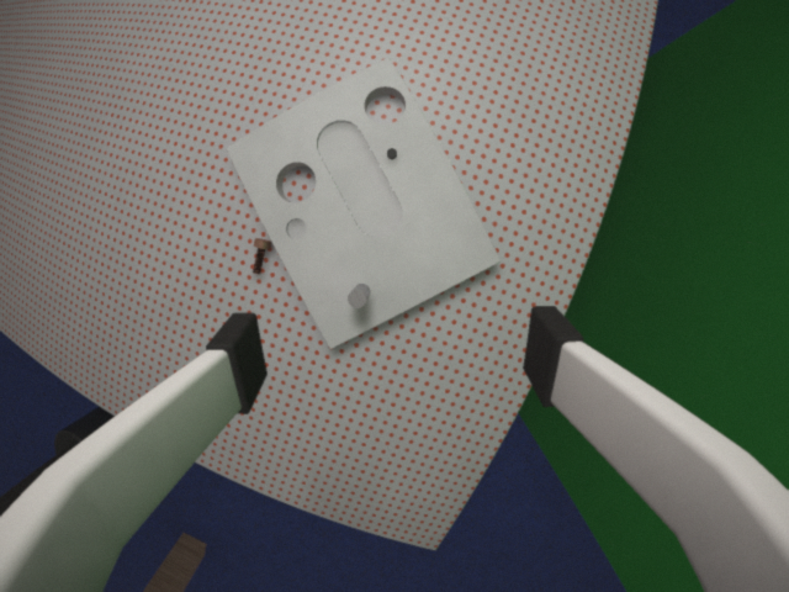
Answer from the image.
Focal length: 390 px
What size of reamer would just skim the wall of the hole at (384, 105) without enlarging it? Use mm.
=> 34 mm
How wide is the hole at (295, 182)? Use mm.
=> 34 mm
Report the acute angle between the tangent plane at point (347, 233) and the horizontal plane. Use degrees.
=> 0°
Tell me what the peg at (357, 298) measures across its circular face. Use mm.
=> 14 mm
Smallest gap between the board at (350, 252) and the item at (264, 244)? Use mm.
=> 4 mm
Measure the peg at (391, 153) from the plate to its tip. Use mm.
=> 6 mm
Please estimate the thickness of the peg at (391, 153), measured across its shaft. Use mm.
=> 8 mm
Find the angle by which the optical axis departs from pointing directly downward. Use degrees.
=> 9°
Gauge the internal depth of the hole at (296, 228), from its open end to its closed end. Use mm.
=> 5 mm
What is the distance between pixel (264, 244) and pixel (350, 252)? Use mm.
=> 74 mm
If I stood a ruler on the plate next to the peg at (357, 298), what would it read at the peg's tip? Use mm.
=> 35 mm
